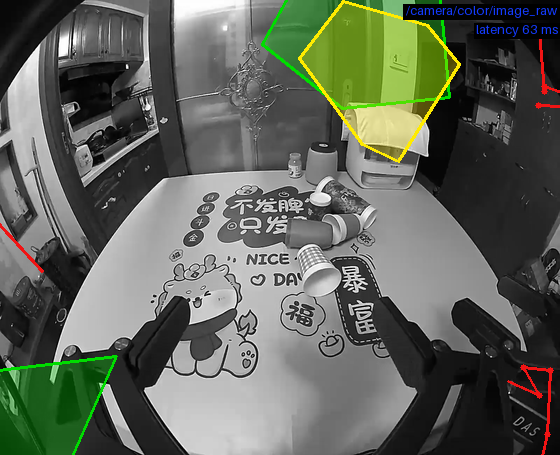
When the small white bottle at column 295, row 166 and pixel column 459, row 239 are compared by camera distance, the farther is the small white bottle at column 295, row 166.
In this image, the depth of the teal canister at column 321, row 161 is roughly 66.8 cm.
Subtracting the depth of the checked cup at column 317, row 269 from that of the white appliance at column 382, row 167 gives 29.1 cm.
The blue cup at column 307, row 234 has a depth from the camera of 45.3 cm.
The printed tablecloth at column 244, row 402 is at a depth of 24.8 cm.
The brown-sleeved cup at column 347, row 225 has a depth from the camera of 47.1 cm.
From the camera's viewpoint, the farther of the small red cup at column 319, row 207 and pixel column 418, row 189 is pixel column 418, row 189.
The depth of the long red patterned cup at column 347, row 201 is 53.8 cm.
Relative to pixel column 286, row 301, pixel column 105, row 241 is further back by 75.3 cm.
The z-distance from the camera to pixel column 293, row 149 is 83.3 cm.
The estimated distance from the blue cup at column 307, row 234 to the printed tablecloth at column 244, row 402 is 34.4 cm.
